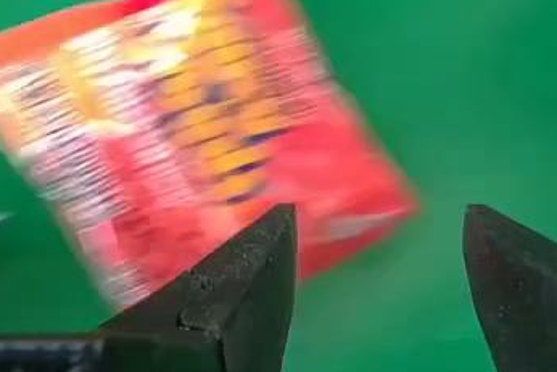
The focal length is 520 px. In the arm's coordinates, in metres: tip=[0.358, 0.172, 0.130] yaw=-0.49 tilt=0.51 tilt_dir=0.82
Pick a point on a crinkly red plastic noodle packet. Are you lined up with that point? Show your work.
Crinkly red plastic noodle packet: pixel (177, 123)
Where the gripper would land: (331, 220)
Error right in the image ≈ -0.055 m
Error up in the image ≈ 0.034 m
Image right, in the arm's axes = (cos(yaw), sin(yaw)) = (cos(-0.49), sin(-0.49)) = (0.882, -0.471)
Image up, in the arm's axes = (-sin(yaw), cos(yaw)) = (0.471, 0.882)
Move = error right × image right + error up × image up = -0.055 × (0.882, -0.471) + 0.034 × (0.471, 0.882) = (-0.032, 0.056) m
New position = tip + move = (0.358, 0.172) + (-0.032, 0.056) = (0.326, 0.228) m
Distance to move = √((-0.032)² + 0.056²) = 0.064 m
Lined up (within 0.02 m)? 0.064 ≥ 0.02, so no
